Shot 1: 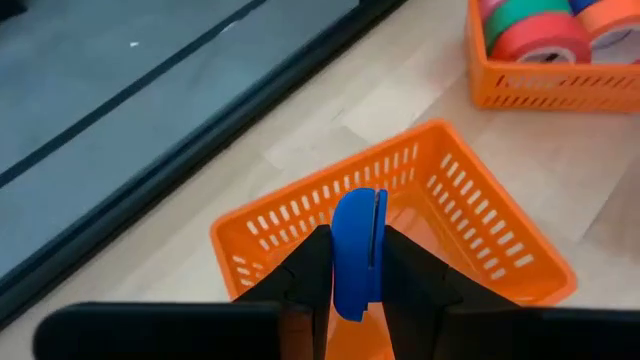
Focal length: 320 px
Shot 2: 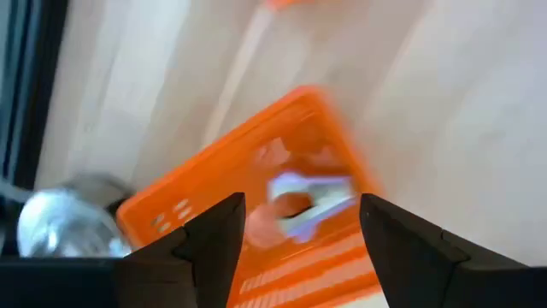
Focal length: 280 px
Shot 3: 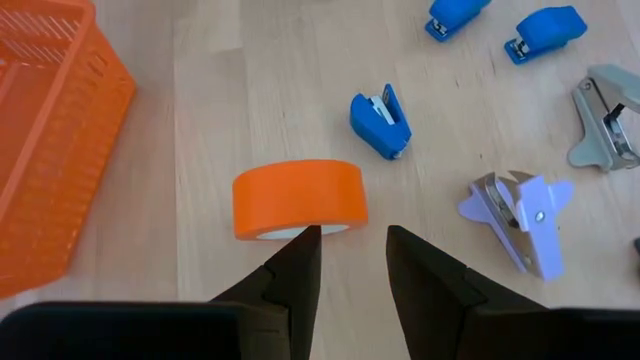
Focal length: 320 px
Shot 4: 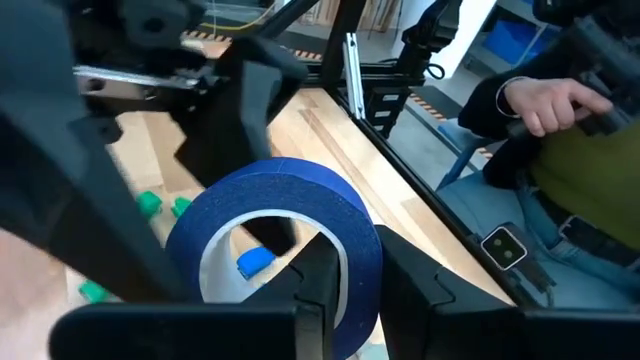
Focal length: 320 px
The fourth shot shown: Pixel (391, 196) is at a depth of 46.4 cm.
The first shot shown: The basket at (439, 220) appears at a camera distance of 22.5 cm.
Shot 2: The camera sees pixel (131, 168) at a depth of 23.9 cm.
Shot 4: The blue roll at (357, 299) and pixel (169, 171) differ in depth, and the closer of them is the blue roll at (357, 299).
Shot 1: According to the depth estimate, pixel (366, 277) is 9.3 cm from the camera.
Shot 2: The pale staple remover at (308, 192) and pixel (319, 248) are 4.3 cm apart.
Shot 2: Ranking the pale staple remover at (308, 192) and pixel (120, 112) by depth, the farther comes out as pixel (120, 112).
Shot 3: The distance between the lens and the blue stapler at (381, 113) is 17.7 cm.
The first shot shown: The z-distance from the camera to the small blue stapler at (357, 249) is 9.4 cm.
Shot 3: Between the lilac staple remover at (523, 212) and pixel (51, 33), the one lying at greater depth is pixel (51, 33).
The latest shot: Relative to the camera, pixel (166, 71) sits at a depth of 13.3 cm.
